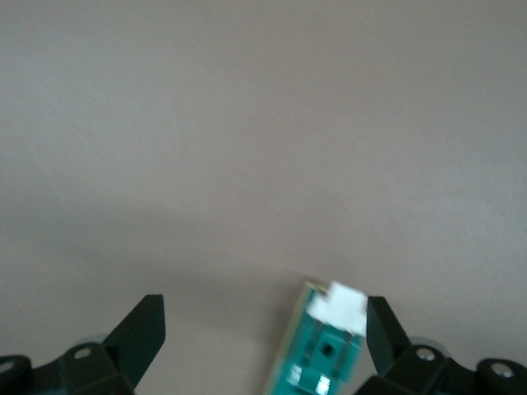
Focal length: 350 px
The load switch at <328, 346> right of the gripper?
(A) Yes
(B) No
A
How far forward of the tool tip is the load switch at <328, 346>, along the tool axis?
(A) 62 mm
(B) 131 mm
A
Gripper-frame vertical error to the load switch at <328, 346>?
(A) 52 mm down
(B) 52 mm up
A
